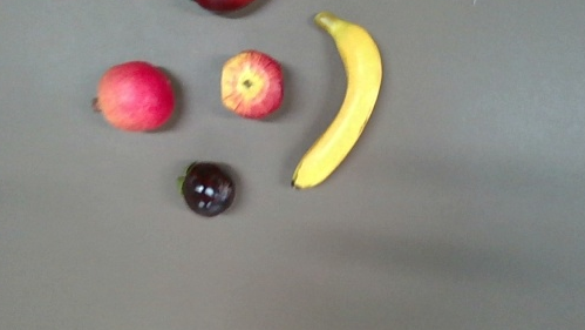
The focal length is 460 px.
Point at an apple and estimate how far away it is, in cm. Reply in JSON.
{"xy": [253, 75], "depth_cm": 45.3}
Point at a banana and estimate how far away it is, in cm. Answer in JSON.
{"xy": [356, 47], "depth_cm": 46.8}
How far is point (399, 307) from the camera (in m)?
0.554
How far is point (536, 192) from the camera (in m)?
0.515
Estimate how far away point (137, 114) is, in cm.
46.9
